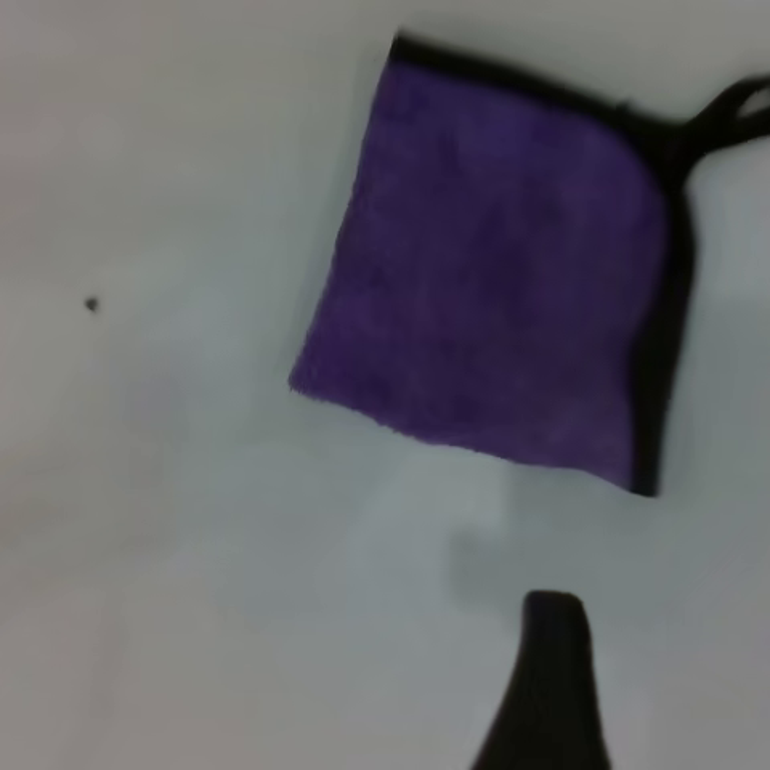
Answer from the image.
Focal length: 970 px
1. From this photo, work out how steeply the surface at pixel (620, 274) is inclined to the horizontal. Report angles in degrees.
9
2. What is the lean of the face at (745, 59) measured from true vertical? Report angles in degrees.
90
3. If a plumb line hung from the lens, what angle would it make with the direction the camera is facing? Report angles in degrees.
8
